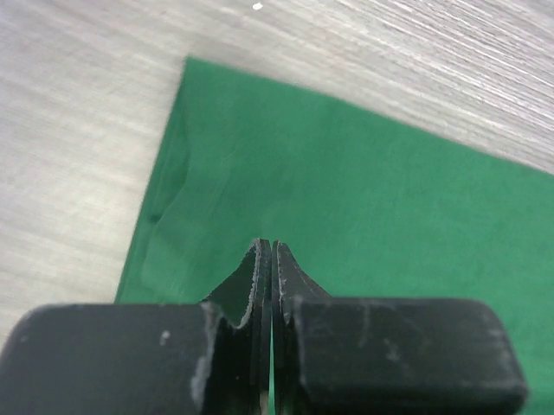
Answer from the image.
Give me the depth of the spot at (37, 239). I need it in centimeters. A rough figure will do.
18 cm
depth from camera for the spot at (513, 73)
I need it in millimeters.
202 mm
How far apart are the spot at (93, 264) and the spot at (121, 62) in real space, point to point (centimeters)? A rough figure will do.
11 cm
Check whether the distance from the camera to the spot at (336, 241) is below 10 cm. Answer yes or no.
No
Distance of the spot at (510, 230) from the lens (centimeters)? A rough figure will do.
21 cm
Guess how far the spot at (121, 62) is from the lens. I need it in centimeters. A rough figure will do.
18 cm
